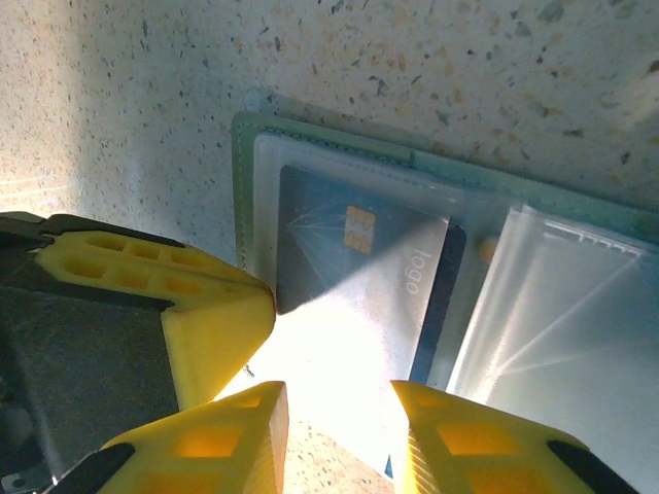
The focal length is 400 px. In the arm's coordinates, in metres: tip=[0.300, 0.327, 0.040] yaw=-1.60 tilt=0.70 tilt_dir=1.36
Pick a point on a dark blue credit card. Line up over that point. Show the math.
Dark blue credit card: at (350, 262)
Spot straight below the gripper: (385, 360)
Offset right in the picture ≈ -0.010 m
Offset up in the picture ≈ 0.026 m
Picture right, in the arm's axes = (cos(yaw), sin(yaw)) = (cos(-1.60), sin(-1.60)) = (-0.029, -1.000)
Picture up, in the arm's axes = (-sin(yaw), cos(yaw)) = (1.000, -0.029)
Move = offset right * picture right + offset up * picture up = -0.010 * (-0.029, -1.000) + 0.026 * (1.000, -0.029) = (0.026, 0.009) m
Goal = tip + move = (0.300, 0.327) + (0.026, 0.009) = (0.326, 0.336) m
Length of the move = sqrt(0.026^2 + 0.009^2) = 0.028 m
Lined up before moving (within 0.02 m)? 0.028 >= 0.02, so no
